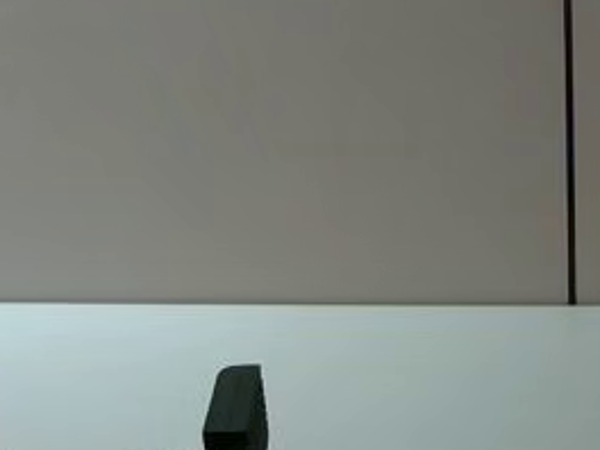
| point (305, 1) observed depth (cm) | 47.5 |
| point (376, 385) distance to camera (cm) | 47.2 |
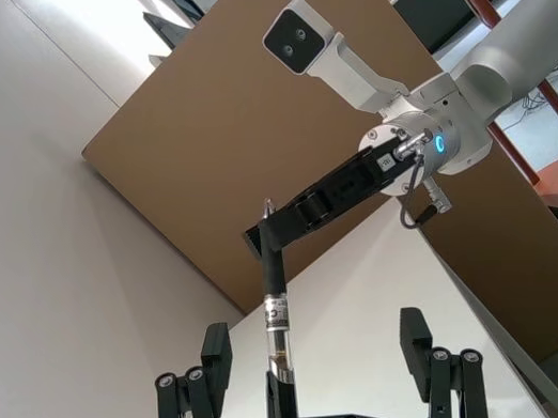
| point (105, 392) observed depth (cm) | 64.0 |
| point (232, 307) distance to camera (cm) | 107.9 |
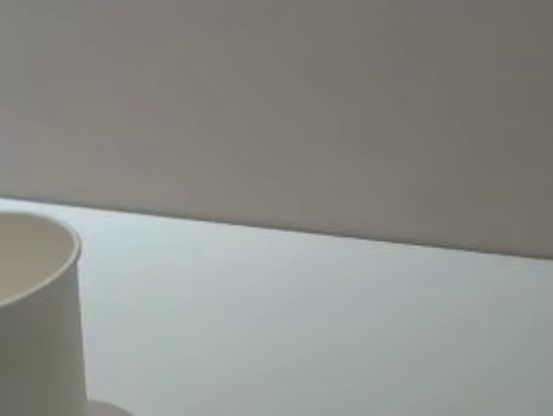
| point (475, 299) observed depth (cm) | 46.3 |
| point (321, 201) distance to camera (cm) | 54.5 |
